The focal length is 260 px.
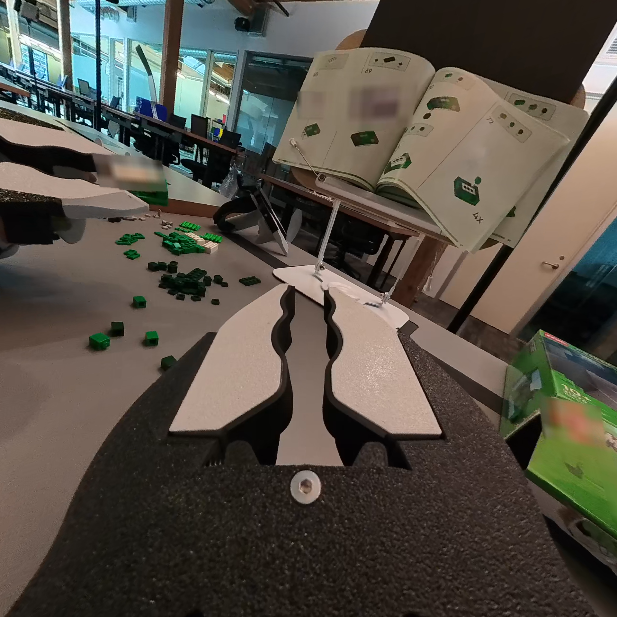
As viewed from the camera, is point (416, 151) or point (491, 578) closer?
point (491, 578)

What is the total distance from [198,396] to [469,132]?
0.41 metres

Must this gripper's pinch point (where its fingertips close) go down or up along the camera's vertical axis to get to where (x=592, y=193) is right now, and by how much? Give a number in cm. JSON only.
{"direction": "up", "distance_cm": 110.9}

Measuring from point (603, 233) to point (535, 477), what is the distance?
3.77 m

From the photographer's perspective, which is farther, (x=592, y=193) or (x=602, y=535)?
(x=592, y=193)

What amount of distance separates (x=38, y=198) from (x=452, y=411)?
254mm

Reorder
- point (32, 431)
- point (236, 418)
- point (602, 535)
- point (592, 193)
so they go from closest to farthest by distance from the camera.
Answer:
point (236, 418), point (32, 431), point (602, 535), point (592, 193)

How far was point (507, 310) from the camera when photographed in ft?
10.20

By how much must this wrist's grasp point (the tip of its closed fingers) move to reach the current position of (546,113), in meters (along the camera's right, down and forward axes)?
(0.291, -0.228, 0.173)

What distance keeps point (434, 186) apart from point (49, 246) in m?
0.45

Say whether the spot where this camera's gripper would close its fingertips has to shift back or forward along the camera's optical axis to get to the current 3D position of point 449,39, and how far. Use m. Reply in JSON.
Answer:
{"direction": "forward", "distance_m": 0.198}

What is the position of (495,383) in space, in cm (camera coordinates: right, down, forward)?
(26.2, 10.5, 36.3)

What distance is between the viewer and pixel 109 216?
19.9 centimetres

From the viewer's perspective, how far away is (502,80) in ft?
1.07

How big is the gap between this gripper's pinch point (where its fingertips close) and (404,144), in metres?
0.30

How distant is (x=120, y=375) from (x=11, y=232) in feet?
0.39

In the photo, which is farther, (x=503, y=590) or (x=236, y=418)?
(x=236, y=418)

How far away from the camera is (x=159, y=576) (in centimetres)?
3.9

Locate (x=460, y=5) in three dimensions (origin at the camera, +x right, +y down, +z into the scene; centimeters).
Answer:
(19.9, -39.4, 33.7)

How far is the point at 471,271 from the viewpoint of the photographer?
3.28 meters

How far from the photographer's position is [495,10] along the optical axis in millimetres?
326

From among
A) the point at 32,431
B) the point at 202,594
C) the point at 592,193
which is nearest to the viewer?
the point at 202,594

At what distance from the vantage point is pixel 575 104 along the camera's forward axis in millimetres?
313

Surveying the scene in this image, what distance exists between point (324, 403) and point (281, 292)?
0.179ft

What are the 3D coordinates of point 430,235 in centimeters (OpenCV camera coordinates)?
(17.0, -10.3, 36.2)

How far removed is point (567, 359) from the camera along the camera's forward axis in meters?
0.30

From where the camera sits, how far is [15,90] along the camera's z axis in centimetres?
164.9
